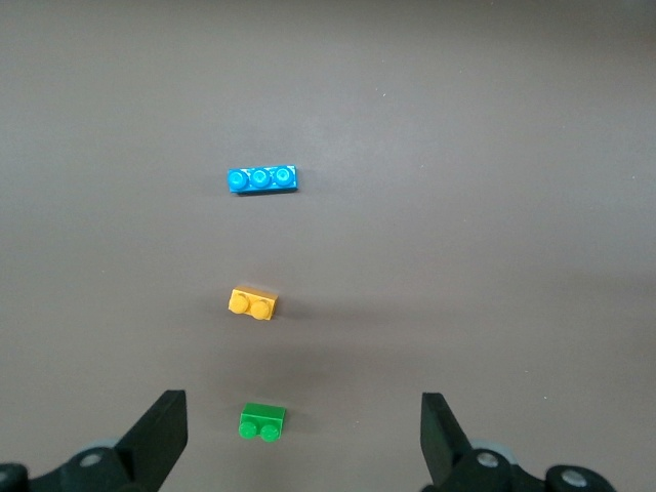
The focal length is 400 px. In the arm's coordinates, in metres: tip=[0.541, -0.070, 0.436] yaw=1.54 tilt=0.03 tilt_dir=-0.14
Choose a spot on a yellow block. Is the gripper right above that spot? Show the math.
Yellow block: pixel (256, 302)
Where the gripper would land: (325, 257)
Error right in the picture: about -0.097 m
Error up in the picture: about -0.056 m
Picture right, in the arm's axes = (cos(yaw), sin(yaw)) = (cos(1.54), sin(1.54)) = (0.031, 1.000)
Picture up, in the arm's axes = (-sin(yaw), cos(yaw)) = (-1.000, 0.031)
Move = error right * picture right + error up * picture up = -0.097 * (0.031, 1.000) + (-0.056) * (-1.000, 0.031) = (0.053, -0.099) m
Target = tip + move = (0.541, -0.070) + (0.053, -0.099) = (0.594, -0.169) m
Length of the move = sqrt(0.053^2 + (-0.099)^2) = 0.112 m
Lined up (within 0.02 m)? 0.112 >= 0.02, so no
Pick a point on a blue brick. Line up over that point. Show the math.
Blue brick: pixel (272, 178)
Where the gripper would land: (325, 257)
Error right in the picture: about -0.071 m
Error up in the picture: about 0.117 m
Picture right, in the arm's axes = (cos(yaw), sin(yaw)) = (cos(1.54), sin(1.54)) = (0.031, 1.000)
Picture up, in the arm's axes = (-sin(yaw), cos(yaw)) = (-1.000, 0.031)
Move = error right * picture right + error up * picture up = -0.071 * (0.031, 1.000) + 0.117 * (-1.000, 0.031) = (-0.119, -0.067) m
Target = tip + move = (0.541, -0.070) + (-0.119, -0.067) = (0.422, -0.137) m
Length of the move = sqrt((-0.119)^2 + (-0.067)^2) = 0.137 m
Lined up already (within 0.02 m)? 0.137 >= 0.02, so no
